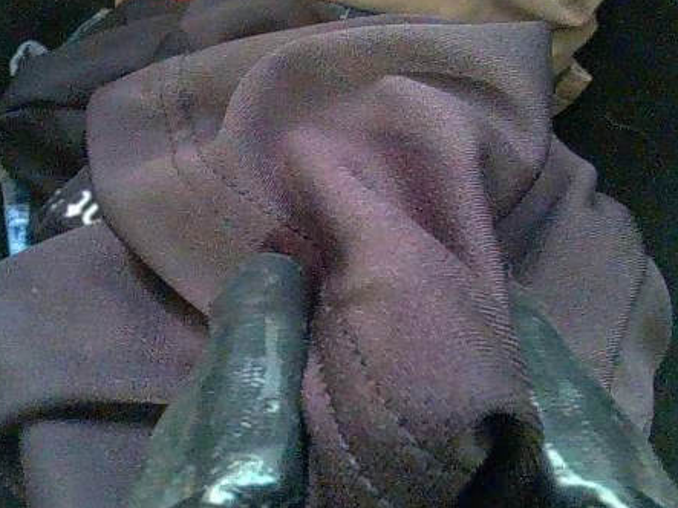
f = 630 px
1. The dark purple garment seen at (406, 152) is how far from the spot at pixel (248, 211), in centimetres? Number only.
2.9
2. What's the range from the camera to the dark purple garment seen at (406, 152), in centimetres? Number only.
9.7
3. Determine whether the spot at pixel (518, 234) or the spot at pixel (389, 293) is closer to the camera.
spot at pixel (389, 293)
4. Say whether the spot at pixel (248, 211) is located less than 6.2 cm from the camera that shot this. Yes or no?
no
